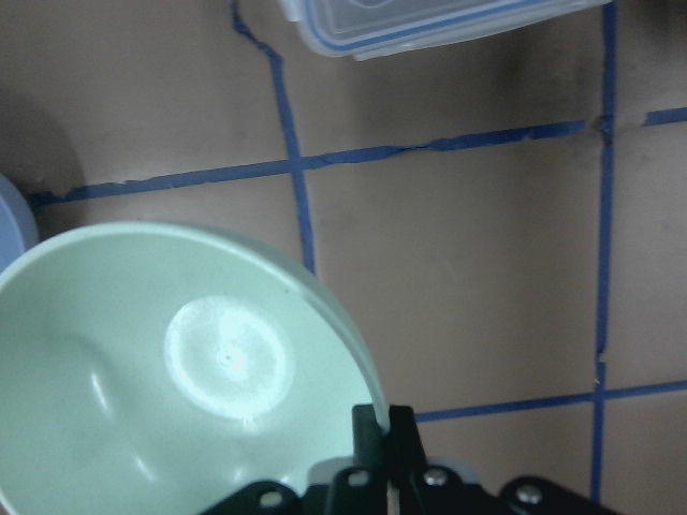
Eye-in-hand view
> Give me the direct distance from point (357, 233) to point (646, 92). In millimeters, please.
Somewhere around 238 mm.
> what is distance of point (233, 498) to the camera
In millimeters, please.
Roughly 105 mm from the viewpoint.
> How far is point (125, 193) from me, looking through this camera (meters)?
It's 0.383 m away.
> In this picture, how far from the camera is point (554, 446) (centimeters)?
Roughly 46.3 cm.
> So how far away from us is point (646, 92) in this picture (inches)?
Maybe 14.4 in.
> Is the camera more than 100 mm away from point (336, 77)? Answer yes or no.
yes
